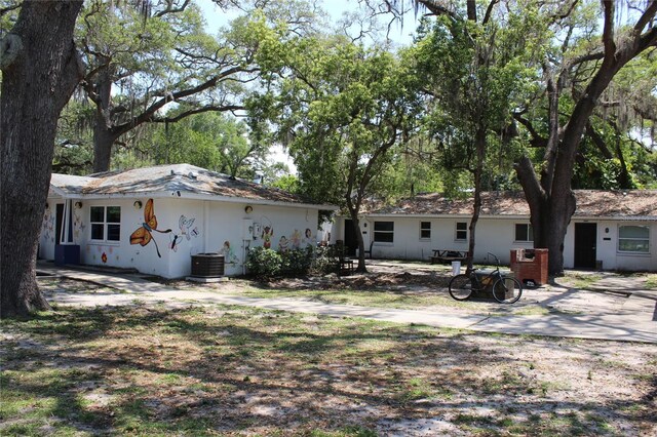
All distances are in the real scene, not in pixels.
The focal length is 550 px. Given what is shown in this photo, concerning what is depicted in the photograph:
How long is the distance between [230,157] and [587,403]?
4277 cm

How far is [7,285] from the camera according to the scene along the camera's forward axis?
8641mm

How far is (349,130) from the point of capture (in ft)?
59.4

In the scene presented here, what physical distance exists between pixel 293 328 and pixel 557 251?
14.7 metres

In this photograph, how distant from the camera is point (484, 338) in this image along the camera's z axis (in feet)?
28.5

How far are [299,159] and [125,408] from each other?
16.0 m

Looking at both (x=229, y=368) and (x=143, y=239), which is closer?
(x=229, y=368)

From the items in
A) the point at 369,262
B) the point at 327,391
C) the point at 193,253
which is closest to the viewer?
the point at 327,391

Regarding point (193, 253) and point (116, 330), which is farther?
point (193, 253)

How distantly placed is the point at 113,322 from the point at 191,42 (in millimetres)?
19925

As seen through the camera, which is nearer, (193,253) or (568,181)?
(193,253)

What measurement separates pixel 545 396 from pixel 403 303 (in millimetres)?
7732

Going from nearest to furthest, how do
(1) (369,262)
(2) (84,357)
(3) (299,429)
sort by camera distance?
(3) (299,429) → (2) (84,357) → (1) (369,262)

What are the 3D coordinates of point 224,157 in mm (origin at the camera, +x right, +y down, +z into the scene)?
(-8515, -4991, 44812)

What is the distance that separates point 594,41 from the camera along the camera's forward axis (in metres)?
21.8

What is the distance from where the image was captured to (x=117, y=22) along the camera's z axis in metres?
20.3

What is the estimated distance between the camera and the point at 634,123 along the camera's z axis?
1054 inches

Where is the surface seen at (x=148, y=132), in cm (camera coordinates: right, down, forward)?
(-1012, -482, 3081)

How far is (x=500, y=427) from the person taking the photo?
4648 millimetres

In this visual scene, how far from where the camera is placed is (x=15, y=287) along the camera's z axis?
8.70m

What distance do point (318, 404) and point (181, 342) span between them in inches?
128

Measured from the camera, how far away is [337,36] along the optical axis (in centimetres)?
2273

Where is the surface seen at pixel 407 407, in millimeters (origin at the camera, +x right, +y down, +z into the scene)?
(731, 1763, 5105)
